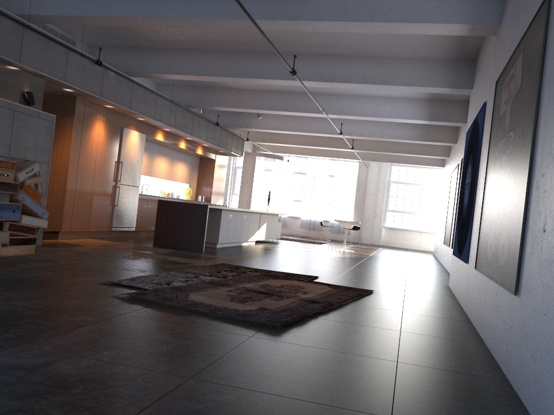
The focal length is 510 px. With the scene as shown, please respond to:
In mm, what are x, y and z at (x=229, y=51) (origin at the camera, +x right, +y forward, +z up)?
(-918, 9923, 3024)

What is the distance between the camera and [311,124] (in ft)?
50.6

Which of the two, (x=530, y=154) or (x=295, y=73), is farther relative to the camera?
(x=295, y=73)

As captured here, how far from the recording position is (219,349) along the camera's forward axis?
3451mm

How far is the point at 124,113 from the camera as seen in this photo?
11027 mm

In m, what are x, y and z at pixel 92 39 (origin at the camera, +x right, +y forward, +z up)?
(-3.66, 10.23, 3.33)

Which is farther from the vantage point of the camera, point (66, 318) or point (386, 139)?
point (386, 139)

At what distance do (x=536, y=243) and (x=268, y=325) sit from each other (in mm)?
2214

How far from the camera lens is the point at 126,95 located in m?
10.4

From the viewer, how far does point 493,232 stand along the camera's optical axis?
4691 mm

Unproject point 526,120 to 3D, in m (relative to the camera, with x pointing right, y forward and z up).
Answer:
(1.87, 3.78, 0.65)

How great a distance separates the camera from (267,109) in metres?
12.7

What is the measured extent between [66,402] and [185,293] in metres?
2.98

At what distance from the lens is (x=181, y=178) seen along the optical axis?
15.5 m

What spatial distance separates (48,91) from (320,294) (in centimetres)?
663

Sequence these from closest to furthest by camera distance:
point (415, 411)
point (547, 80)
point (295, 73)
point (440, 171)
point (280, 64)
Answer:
point (415, 411) < point (547, 80) < point (295, 73) < point (280, 64) < point (440, 171)

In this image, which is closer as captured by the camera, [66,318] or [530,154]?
[530,154]

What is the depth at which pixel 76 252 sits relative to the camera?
802 cm

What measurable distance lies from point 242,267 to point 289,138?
35.9 feet

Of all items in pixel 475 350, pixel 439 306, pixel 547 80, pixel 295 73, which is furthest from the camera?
pixel 295 73

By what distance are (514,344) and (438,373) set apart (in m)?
0.54

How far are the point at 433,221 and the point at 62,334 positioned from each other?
21136mm

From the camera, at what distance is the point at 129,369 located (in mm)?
2854
